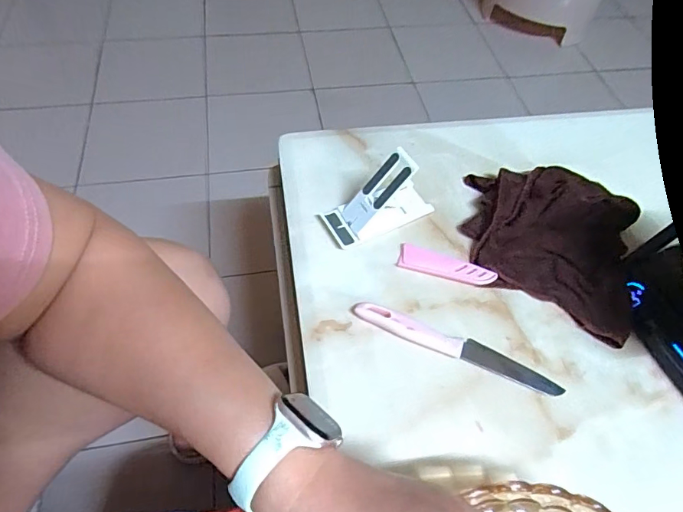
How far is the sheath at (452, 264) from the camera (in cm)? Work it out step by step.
Edge pixels: (399, 252), (495, 281)
Real size across the line of sight ~ 10.3 cm
Apparent size = sqrt((495 - 399)**2 + (281 - 252)**2) = 100 px
Focal length ~ 460 px
Distance = focal length * real size / apparent size = 460 * 10.3 / 100 = 47.4 cm
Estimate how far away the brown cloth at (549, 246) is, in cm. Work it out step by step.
Edge pixels: (458, 225), (631, 324)
Real size across the line of sight ~ 20.9 cm
Apparent size = sqrt((631 - 458)**2 + (324 - 225)**2) = 199 px
Distance = focal length * real size / apparent size = 460 * 20.9 / 199 = 48.3 cm
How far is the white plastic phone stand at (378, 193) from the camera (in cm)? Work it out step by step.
Edge pixels: (334, 241), (418, 169)
Real size across the line of sight ~ 11.5 cm
Apparent size = sqrt((418 - 334)**2 + (241 - 169)**2) = 111 px
Distance = focal length * real size / apparent size = 460 * 11.5 / 111 = 47.7 cm
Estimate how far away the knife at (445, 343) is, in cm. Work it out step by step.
Edge pixels: (352, 306), (564, 389)
Real size across the line of sight ~ 20.9 cm
Apparent size = sqrt((564 - 352)**2 + (389 - 306)**2) = 228 px
Distance = focal length * real size / apparent size = 460 * 20.9 / 228 = 42.2 cm
